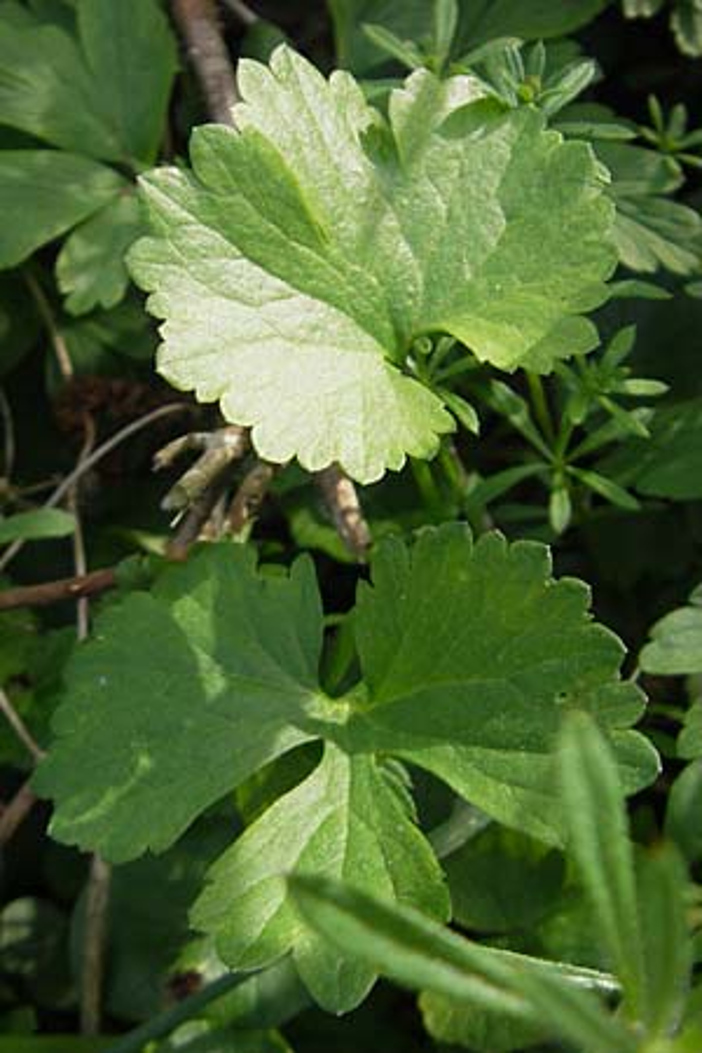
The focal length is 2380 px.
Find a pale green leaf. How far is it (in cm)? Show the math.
Position in the image: (366, 258)
Endpoints: (150, 305), (604, 202)
Size in the image = √((604 - 150)² + (305 - 202)²) = 466 px
Actual size ≈ 5.6 cm
Depth = focal length · actual size / size in the image = 2380 · 5.6 / 466 = 28.6 cm
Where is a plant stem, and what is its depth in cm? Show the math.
Position in the image: (94, 946)
Endpoints: (90, 1033), (99, 857)
Size in the image = √((99 - 90)² + (1033 - 857)²) = 176 px
Actual size ≈ 2.4 cm
Depth = focal length · actual size / size in the image = 2380 · 2.4 / 176 = 32.5 cm
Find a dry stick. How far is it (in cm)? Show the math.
Position in the image: (345, 511)
Endpoints: (328, 469), (366, 558)
Size in the image = √((366 - 328)² + (558 - 469)²) = 97 px
Actual size ≈ 1.3 cm
Depth = focal length · actual size / size in the image = 2380 · 1.3 / 97 = 31.9 cm
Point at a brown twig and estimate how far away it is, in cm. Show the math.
Position in the image: (50, 326)
Endpoints: (29, 272), (71, 377)
Size in the image = √((71 - 29)² + (377 - 272)²) = 113 px
Actual size ≈ 1.7 cm
Depth = focal length · actual size / size in the image = 2380 · 1.7 / 113 = 35.8 cm
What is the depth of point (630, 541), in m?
0.339
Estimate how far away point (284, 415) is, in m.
0.278
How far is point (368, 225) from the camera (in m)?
0.288
